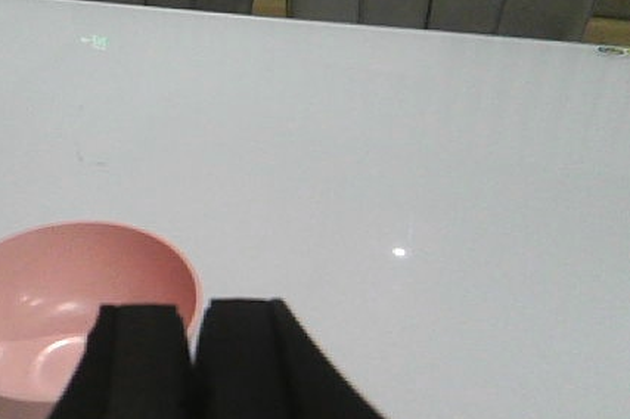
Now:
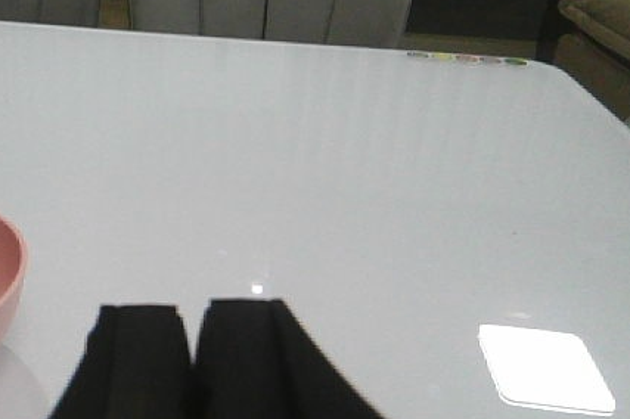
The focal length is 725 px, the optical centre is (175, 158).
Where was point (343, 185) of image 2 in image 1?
[518, 212]
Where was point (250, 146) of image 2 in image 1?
[415, 161]
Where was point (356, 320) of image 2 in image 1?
[529, 376]
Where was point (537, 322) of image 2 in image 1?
out of view
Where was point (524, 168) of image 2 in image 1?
out of view
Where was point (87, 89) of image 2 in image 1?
[247, 88]
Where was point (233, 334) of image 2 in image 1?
on the gripper
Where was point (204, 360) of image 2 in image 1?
on the gripper
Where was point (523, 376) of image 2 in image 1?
out of view
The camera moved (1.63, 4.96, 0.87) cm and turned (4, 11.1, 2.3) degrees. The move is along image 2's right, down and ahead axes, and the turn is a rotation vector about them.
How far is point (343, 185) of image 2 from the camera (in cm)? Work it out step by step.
Match in image 1: (518, 212)
Lens distortion: small
Corrected for the turn = (518, 212) rotated by (-4, -11.1, -2.3) degrees = (363, 248)
Disparity in y = 248 - 185 = 63 px
Pixels from centre = 248 - 158 = 90 px
Depth = (focal length * move down - pixels from centre * move ahead) / disparity = (725 * 4.96 - 90 * 0.87) / 63 = (3596 - 78.3) / 63 = 3517.7 / 63 = 55.8 cm
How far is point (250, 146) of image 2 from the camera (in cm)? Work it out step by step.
Match in image 1: (415, 161)
Lens distortion: small
Corrected for the turn = (415, 161) rotated by (-4, -11.1, -2.3) degrees = (268, 204)
Disparity in y = 204 - 146 = 58 px
Pixels from centre = 204 - 158 = 46 px
Depth = (focal length * move down - pixels from centre * move ahead) / disparity = (725 * 4.96 - 46 * 0.87) / 58 = (3596 - 40.02) / 58 = 3555.98 / 58 = 61.3 cm
